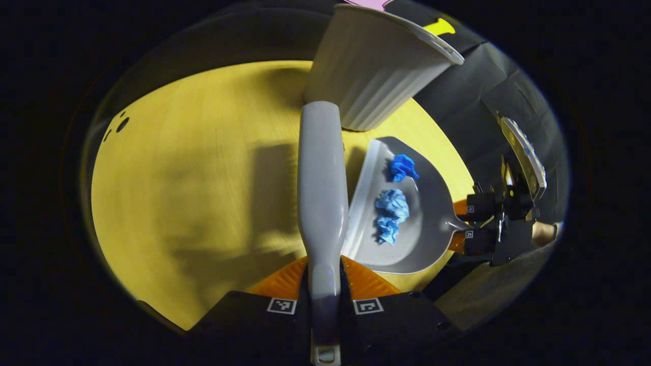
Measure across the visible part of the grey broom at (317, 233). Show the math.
Physical size ≈ 2.6 cm
Endpoints: (301, 235), (345, 232)
Size in the image = √((345 - 301)² + (235 - 232)²) = 44 px
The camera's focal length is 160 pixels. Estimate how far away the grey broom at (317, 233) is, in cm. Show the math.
Distance = focal length · physical size / size in the image = 160 · 2.6 / 44 = 9.5 cm
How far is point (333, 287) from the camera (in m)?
0.08
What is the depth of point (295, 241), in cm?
18.0
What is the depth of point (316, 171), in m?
0.10
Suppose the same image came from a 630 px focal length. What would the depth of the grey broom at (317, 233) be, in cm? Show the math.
Distance = focal length · physical size / size in the image = 630 · 2.6 / 44 = 37.2 cm
